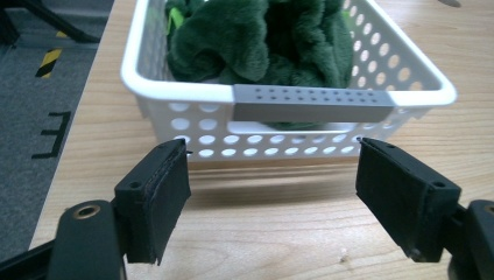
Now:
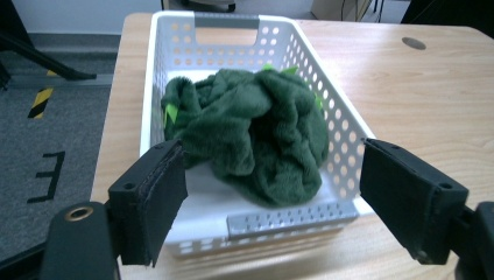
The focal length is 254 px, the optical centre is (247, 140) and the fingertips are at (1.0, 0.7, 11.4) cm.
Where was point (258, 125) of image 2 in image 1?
[275, 31]
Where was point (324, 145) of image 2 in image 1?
[348, 63]
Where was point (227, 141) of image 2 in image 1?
[239, 22]
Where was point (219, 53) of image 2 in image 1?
out of view
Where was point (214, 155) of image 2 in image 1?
[223, 45]
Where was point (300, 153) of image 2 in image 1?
[321, 58]
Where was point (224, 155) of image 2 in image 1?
[234, 44]
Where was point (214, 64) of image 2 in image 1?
out of view
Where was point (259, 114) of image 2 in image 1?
[278, 0]
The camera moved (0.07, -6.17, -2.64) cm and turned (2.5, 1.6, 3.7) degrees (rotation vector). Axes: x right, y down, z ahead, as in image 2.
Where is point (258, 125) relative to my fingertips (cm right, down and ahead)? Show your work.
In image 1: (275, 31)
Lens distortion: small
Without the rotation = (275, 31) rotated by (-2.5, -1.6, -3.7) degrees = (261, 43)
Shift in y = 43 - 125 = -82 px
Pixels from centre = 43 - 140 = -97 px
Depth = (focal length * move down - pixels from centre * move ahead) / shift = (254 * (-6.17) - (-97) * (-2.64)) / (-82) = (-1567.18 - 256.08) / (-82) = -1823.26 / (-82) = 22.2 cm
Right of the camera = (x - centre x) * depth / focal length = (258 - 247) * 22.2 / 254 = 1.0 cm
Down from the camera = (y - centre y) * depth / focal length = (125 - 140) * 22.2 / 254 = -1.3 cm
From the fingertips = (right, down, depth) - fingertips = (1.0, -1.3, 22.2) - (1.0, 0.7, 11.4) = (0.0, -2.0, 10.8) cm
Between the fingers? no
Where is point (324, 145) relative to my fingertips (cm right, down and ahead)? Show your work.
In image 1: (348, 63)
Lens distortion: small
Without the rotation = (348, 63) rotated by (-2.5, -1.6, -3.7) degrees = (334, 70)
Shift in y = 70 - 145 = -75 px
Pixels from centre = 70 - 140 = -70 px
Depth = (focal length * move down - pixels from centre * move ahead) / shift = (254 * (-6.17) - (-70) * (-2.64)) / (-75) = (-1567.18 - 184.8) / (-75) = -1751.98 / (-75) = 23.4 cm
Right of the camera = (x - centre x) * depth / focal length = (324 - 247) * 23.4 / 254 = 7.1 cm
Down from the camera = (y - centre y) * depth / focal length = (145 - 140) * 23.4 / 254 = 0.5 cm
From the fingertips = (right, down, depth) - fingertips = (7.1, 0.5, 23.4) - (1.0, 0.7, 11.4) = (6.1, -0.2, 12.0) cm
Between the fingers? no
